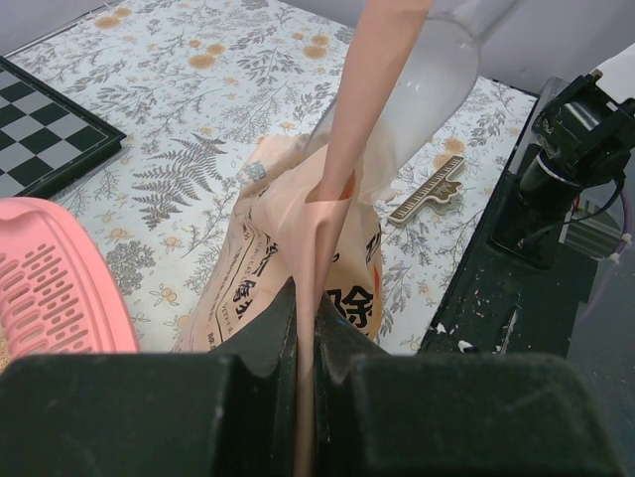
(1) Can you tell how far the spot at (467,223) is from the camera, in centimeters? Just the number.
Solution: 45.2
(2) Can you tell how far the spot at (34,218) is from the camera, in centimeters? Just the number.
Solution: 30.0
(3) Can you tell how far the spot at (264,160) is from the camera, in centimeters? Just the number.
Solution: 21.8
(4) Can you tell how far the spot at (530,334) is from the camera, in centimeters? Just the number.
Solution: 37.6
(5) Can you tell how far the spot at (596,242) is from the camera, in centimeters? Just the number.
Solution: 44.7
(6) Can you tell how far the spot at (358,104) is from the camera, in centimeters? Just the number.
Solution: 8.9
